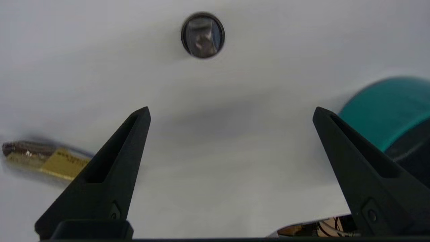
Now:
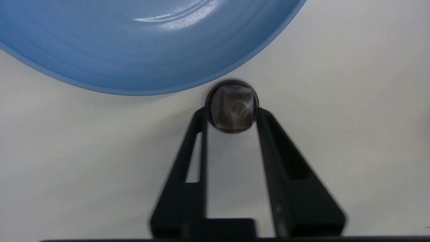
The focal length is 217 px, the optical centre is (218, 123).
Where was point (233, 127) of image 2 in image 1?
moved
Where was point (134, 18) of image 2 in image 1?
out of view
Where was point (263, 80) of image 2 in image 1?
out of view
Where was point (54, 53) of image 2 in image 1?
out of view
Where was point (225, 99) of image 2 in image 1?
moved
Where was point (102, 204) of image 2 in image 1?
out of view
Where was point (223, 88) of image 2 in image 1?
moved
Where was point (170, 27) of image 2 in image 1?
out of view
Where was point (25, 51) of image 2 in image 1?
out of view
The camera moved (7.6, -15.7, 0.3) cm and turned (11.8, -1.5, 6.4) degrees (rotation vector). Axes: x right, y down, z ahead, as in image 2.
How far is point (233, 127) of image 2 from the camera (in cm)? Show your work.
Same point in image 1: it moved, so can't triangulate
Depth by eye ≈ 11.9 cm
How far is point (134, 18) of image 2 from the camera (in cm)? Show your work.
Same point in image 1: out of view, so can't triangulate
Depth by eye ≈ 12.7 cm
